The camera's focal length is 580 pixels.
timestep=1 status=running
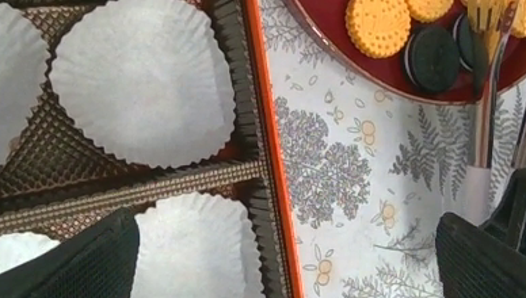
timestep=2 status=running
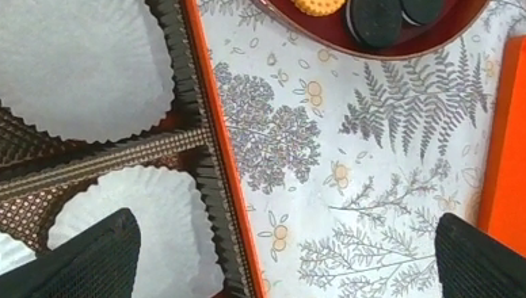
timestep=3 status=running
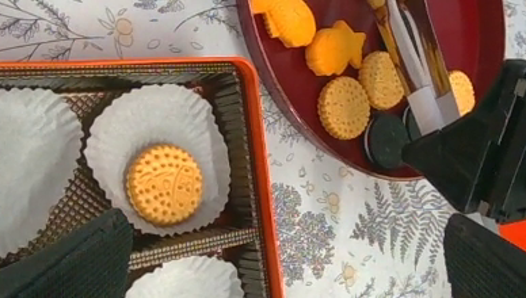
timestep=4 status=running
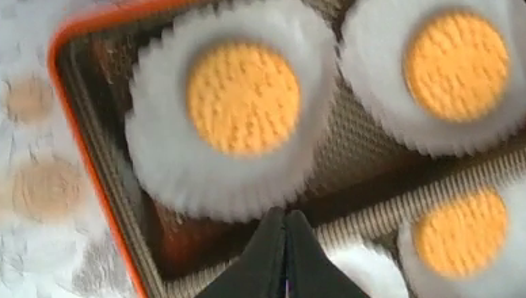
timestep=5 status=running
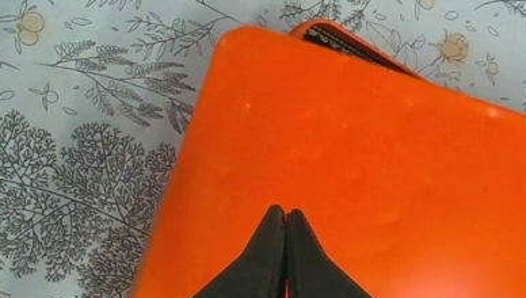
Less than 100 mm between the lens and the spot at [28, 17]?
no
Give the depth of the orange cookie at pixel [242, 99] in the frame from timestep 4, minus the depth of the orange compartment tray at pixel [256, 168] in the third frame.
-119 mm
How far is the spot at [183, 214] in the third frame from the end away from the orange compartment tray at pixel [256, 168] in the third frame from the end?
approx. 53 mm
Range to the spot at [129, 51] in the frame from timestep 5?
approx. 296 mm
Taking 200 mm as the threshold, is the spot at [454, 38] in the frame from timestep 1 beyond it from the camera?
yes
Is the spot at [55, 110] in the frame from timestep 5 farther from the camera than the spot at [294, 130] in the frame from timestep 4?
yes
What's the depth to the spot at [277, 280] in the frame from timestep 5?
approx. 99 mm
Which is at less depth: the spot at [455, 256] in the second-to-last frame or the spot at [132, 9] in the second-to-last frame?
the spot at [132, 9] in the second-to-last frame
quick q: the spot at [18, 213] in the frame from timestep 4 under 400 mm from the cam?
yes
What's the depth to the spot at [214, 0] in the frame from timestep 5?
approx. 308 mm
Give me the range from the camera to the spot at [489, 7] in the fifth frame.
approx. 355 mm
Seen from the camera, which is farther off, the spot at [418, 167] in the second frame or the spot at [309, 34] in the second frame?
the spot at [418, 167] in the second frame
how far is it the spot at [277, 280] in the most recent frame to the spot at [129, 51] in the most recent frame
approx. 220 mm
